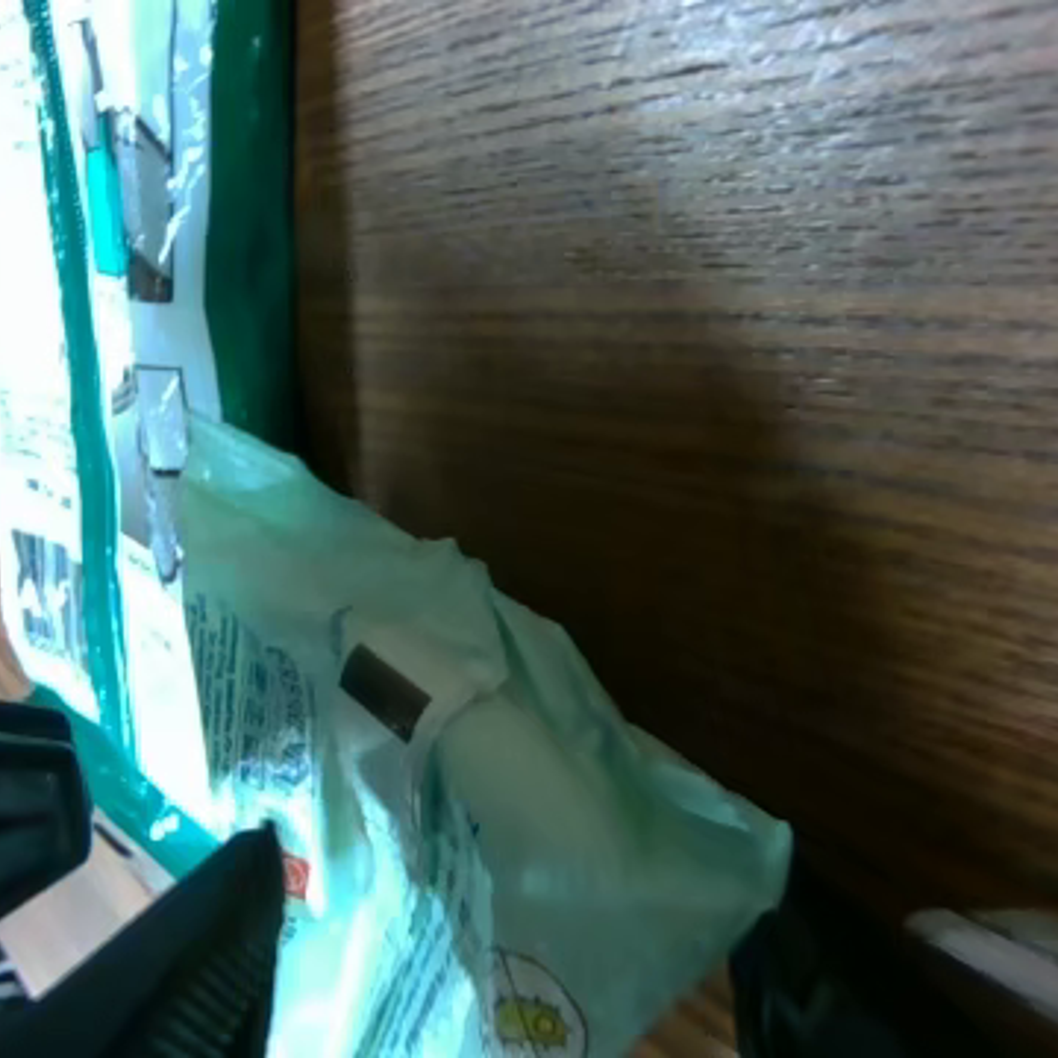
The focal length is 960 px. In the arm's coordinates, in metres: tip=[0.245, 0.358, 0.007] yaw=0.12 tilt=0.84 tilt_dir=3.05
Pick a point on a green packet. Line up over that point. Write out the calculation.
Green packet: pixel (116, 116)
Spot straight below the gripper: (506, 876)
Offset right in the image ≈ -0.076 m
Offset up in the image ≈ 0.078 m
Image right, in the arm's axes = (cos(yaw), sin(yaw)) = (cos(0.12), sin(0.12)) = (0.993, 0.120)
Image up, in the arm's axes = (-sin(yaw), cos(yaw)) = (-0.120, 0.993)
Move = offset right × image right + offset up × image up = -0.076 × (0.993, 0.120) + 0.078 × (-0.120, 0.993) = (-0.085, 0.068) m
Goal = tip + move = (0.245, 0.358) + (-0.085, 0.068) = (0.160, 0.426) m
Distance to move = √((-0.085)² + 0.068²) = 0.109 m
Lined up before moving (within 0.02 m)? 0.109 ≥ 0.02, so no
